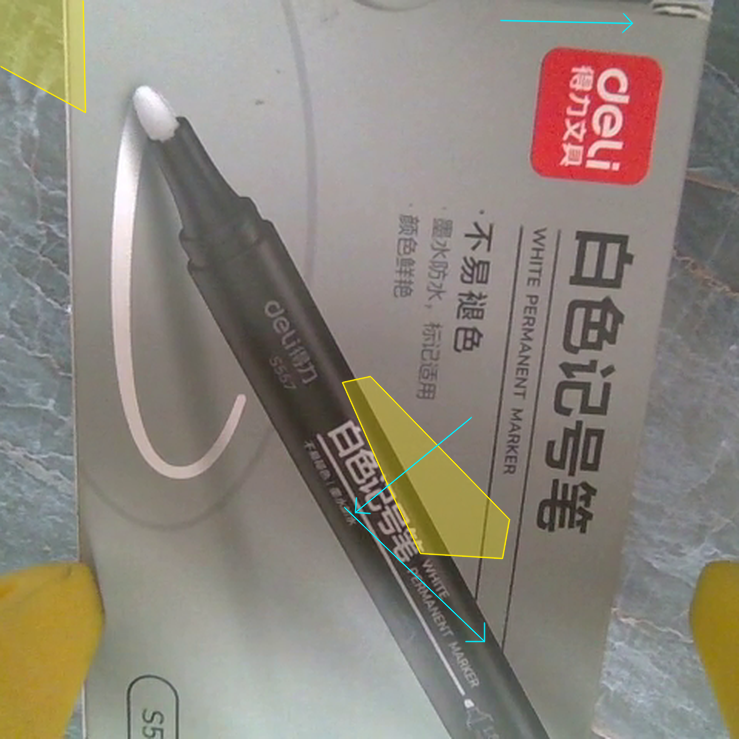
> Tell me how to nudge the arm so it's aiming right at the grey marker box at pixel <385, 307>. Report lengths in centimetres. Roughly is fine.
left by 0 cm / up by 4 cm
